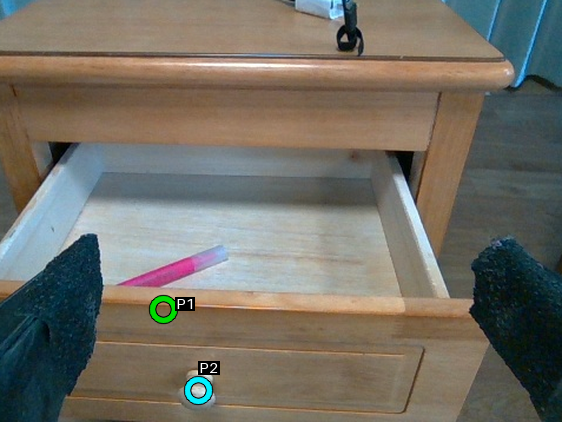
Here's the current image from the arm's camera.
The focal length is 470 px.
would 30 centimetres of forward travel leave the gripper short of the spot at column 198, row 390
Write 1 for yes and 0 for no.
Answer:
0
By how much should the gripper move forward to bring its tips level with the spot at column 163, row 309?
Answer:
12.3 centimetres
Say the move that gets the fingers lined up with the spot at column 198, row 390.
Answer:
Left 3.9 centimetres; down 22.4 centimetres
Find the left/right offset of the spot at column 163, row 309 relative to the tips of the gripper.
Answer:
Left 5.9 centimetres
